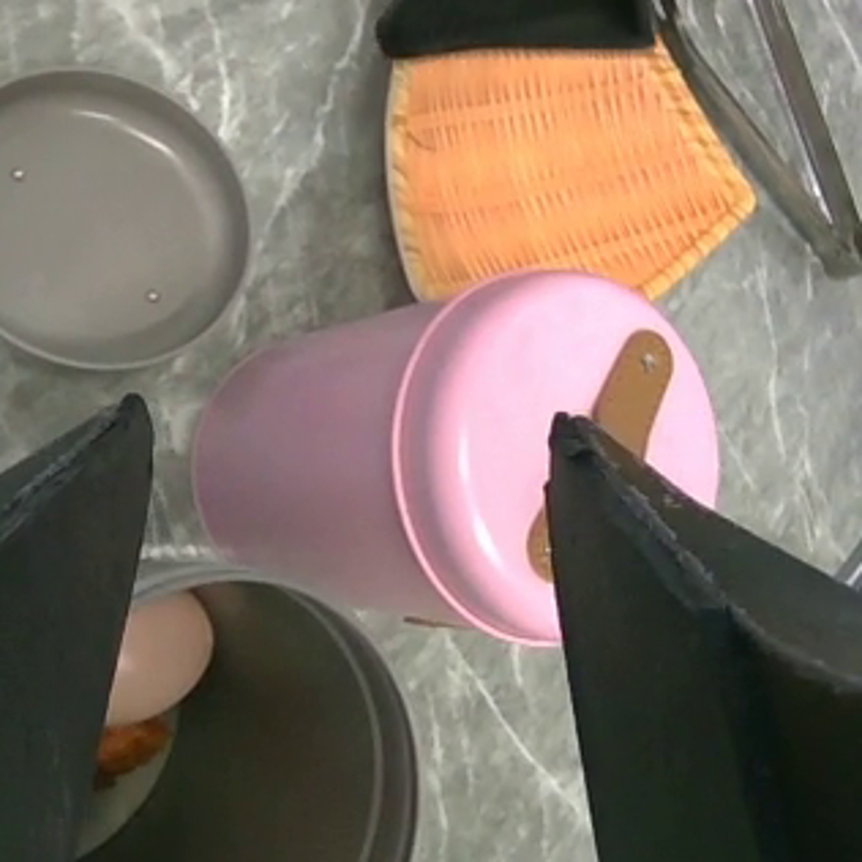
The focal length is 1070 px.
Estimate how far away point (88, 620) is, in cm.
12.1
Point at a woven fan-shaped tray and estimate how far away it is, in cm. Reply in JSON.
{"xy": [585, 162], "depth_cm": 53.7}
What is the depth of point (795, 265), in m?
0.641
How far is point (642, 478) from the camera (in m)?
0.116
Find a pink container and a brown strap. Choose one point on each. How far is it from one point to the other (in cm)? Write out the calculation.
Pink container: at (372, 456), depth ≈ 29.9 cm
Brown strap: at (639, 380), depth ≈ 31.0 cm
Difference in the image plane ≈ 8.0 cm
Depth difference = 31.0 − 29.9 = 1.1 cm
Total distance = √(difference in the image plane² + depth difference²) = √(8.0² + 1.1²) = 8.1 cm
